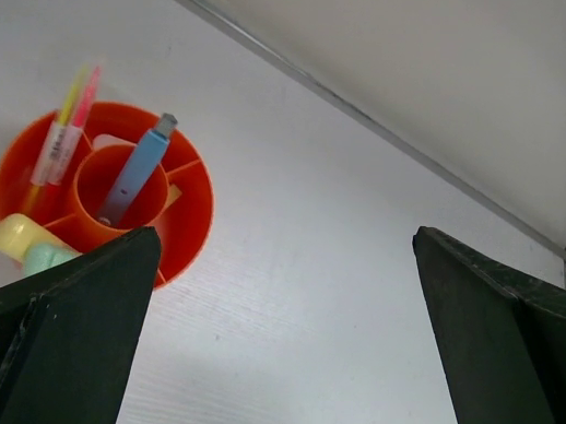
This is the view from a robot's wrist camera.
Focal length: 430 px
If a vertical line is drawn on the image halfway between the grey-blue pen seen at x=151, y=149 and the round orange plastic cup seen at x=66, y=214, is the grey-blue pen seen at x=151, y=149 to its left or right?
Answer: right
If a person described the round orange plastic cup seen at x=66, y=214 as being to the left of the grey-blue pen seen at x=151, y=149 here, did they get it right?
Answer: yes
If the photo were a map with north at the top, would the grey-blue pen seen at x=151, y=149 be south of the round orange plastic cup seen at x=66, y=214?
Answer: no
